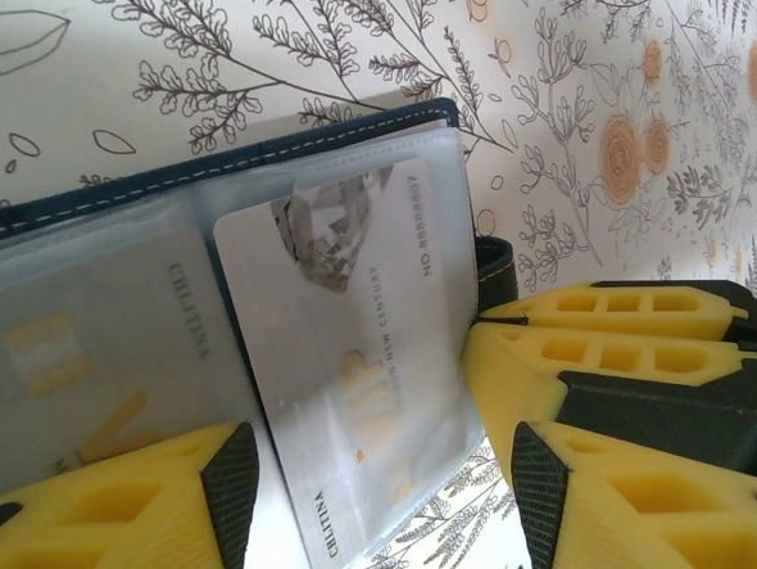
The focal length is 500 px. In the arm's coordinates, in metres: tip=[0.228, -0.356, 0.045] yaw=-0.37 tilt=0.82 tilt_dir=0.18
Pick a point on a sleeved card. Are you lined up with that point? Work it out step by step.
Sleeved card: pixel (347, 376)
Going straight down, the gripper lands at: (333, 420)
Offset right in the image ≈ 0.004 m
Offset up in the image ≈ 0.009 m
Image right, in the arm's axes = (cos(yaw), sin(yaw)) = (cos(-0.37), sin(-0.37)) = (0.932, -0.362)
Image up, in the arm's axes = (-sin(yaw), cos(yaw)) = (0.362, 0.932)
Move = offset right · image right + offset up · image up = 0.004 · (0.932, -0.362) + 0.009 · (0.362, 0.932) = (0.007, 0.007) m
New position = tip + move = (0.228, -0.356) + (0.007, 0.007) = (0.235, -0.349) m
Length of the move = √(0.007² + 0.007²) = 0.010 m
Lined up (within 0.02 m)? 0.010 < 0.02, so yes
